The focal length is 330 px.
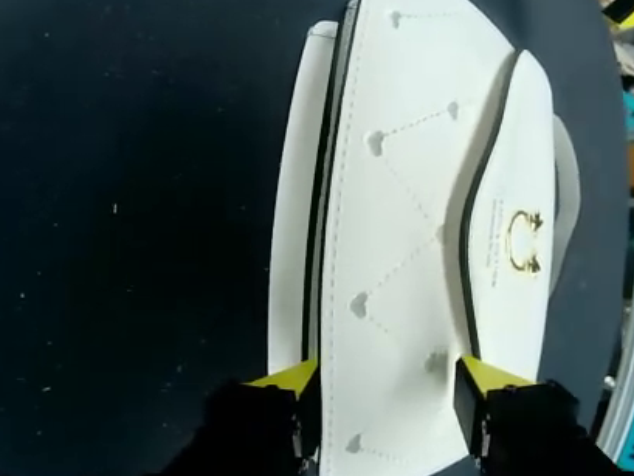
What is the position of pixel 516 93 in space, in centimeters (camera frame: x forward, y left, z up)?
(11.2, -8.2, 6.3)

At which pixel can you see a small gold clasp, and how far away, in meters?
(521, 239), 0.115 meters

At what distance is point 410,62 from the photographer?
0.093 metres

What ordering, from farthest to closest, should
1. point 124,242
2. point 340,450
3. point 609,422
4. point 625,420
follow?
point 609,422 > point 625,420 > point 124,242 > point 340,450

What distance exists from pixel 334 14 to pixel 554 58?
24.5 cm

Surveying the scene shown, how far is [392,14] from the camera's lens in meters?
0.089

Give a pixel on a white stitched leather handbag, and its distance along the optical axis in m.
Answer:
(399,239), 0.094 m

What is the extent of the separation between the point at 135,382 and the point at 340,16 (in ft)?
0.644

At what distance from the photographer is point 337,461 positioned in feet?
0.284

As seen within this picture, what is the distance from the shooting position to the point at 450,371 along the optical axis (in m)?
0.106

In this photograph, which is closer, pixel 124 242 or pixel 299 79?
pixel 124 242

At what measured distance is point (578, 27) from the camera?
26.5 centimetres

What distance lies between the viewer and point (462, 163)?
0.342 ft

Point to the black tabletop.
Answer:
(112, 160)

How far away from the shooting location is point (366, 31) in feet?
0.284

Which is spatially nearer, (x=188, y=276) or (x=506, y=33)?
(x=188, y=276)

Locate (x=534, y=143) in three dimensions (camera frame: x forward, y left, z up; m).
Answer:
(0.119, -0.095, 0.043)

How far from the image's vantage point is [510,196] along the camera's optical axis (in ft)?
0.363

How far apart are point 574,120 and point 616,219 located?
159 mm

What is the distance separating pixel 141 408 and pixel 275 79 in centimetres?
15.3
